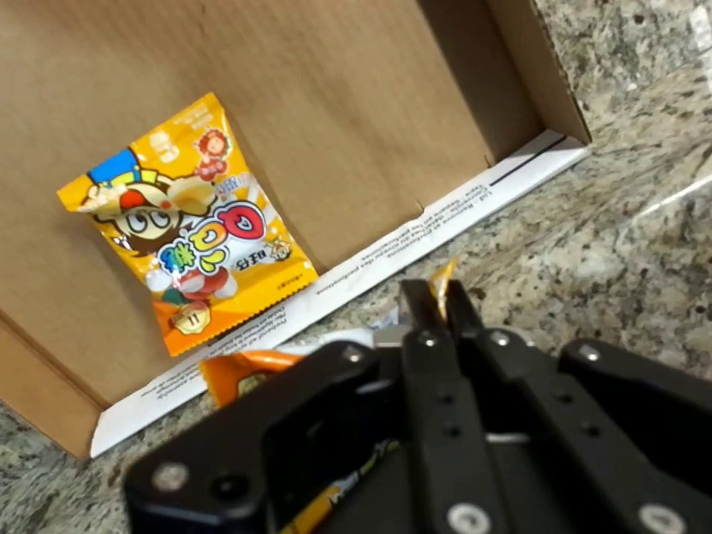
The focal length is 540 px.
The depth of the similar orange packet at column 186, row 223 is 28.5 centimeters.
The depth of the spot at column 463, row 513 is 7.1 centimeters.
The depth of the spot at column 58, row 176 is 27.7 centimeters.
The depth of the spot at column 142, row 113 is 27.2 centimeters.
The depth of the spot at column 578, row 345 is 12.9 centimeters.
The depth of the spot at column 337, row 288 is 30.3 centimeters.
